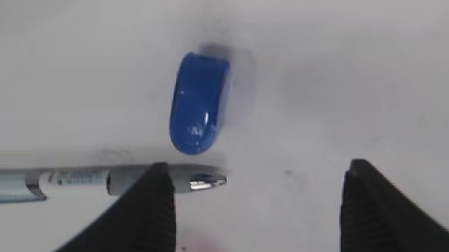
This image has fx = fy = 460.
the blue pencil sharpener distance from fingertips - 7.0 centimetres.
